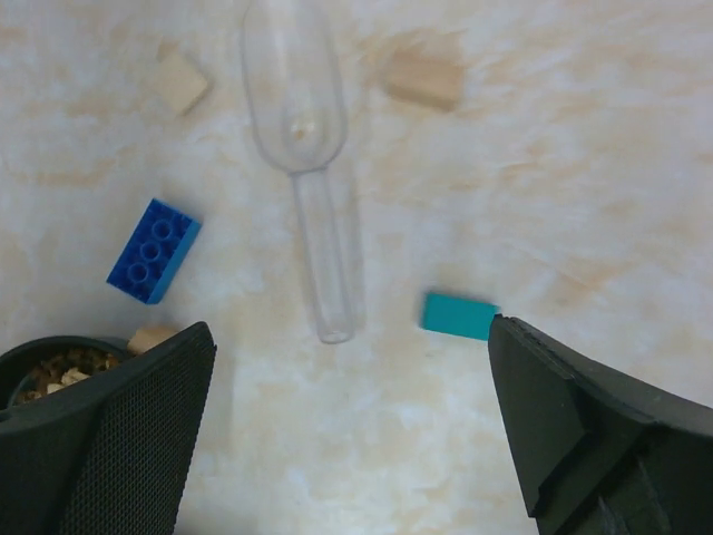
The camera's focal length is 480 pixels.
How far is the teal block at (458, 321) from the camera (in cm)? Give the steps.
True span ≈ 2.5 cm
Endpoints: (456, 335), (462, 299)
Span in the image = √((462 − 456)² + (335 − 299)²) = 36 px
Depth = focal length × true span ÷ span in the image = 480 × 2.5 ÷ 36 = 33.3 cm
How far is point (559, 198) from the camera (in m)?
0.344
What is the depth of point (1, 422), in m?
0.072
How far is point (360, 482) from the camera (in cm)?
33.0
